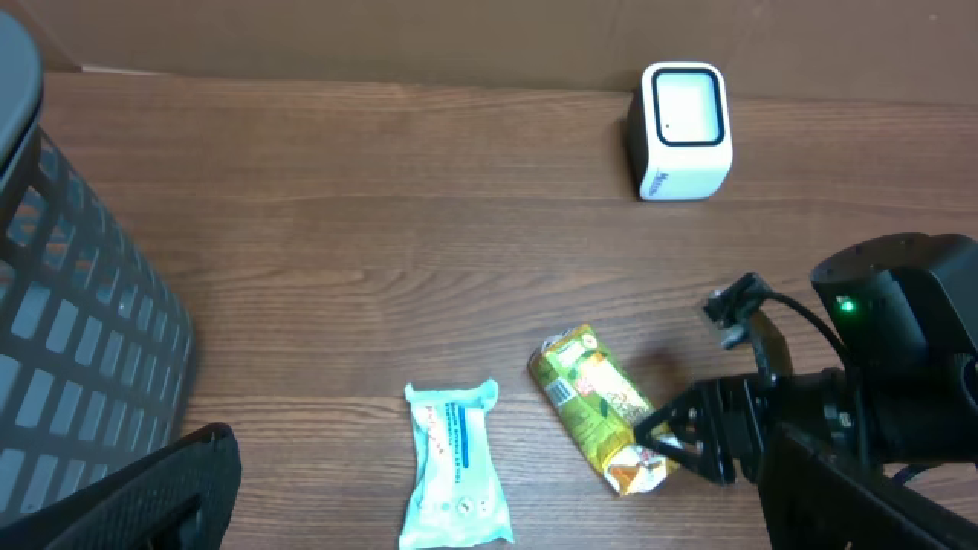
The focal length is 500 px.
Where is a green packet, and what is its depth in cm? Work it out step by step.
Pixel: (596, 397)
Edge pixels: (554, 336), (654, 486)
Apparent size = sqrt((654 - 554)^2 + (486 - 336)^2) = 180 px
True size: about 13.9 cm
Distance from the camera = focal length * true size / apparent size = 500 * 13.9 / 180 = 38.6 cm
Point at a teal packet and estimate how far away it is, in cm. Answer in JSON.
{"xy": [456, 518], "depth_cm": 36.6}
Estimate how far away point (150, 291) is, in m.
0.328
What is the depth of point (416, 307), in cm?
46.4
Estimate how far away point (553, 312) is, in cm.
47.1
